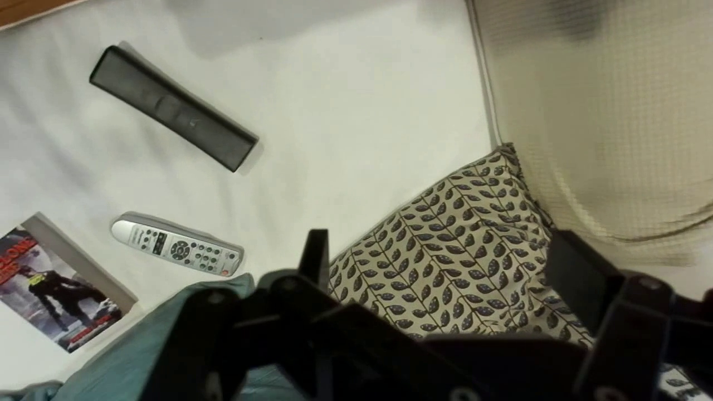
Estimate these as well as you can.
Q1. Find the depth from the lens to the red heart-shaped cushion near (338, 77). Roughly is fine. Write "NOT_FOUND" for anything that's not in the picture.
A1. NOT_FOUND

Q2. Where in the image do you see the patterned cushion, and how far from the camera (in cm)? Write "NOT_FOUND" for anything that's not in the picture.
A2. (445, 251), 52 centimetres

